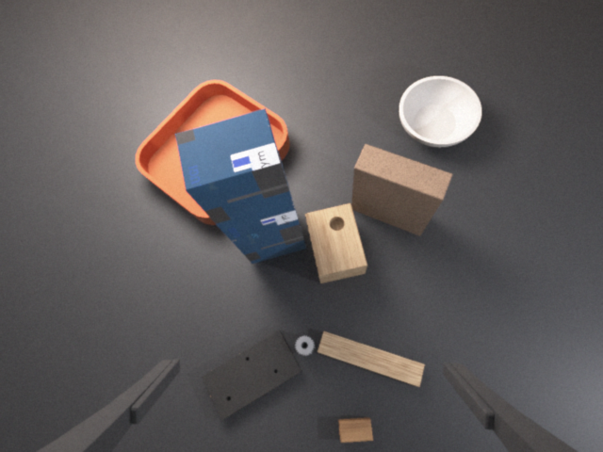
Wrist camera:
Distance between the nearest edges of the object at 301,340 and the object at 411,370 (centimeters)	0.5
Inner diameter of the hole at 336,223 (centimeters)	1.8
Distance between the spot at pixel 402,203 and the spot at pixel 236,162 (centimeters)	21.8
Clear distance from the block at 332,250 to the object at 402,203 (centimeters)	0.9
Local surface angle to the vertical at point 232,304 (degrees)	90
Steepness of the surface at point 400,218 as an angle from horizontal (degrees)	90
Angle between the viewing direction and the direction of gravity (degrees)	19
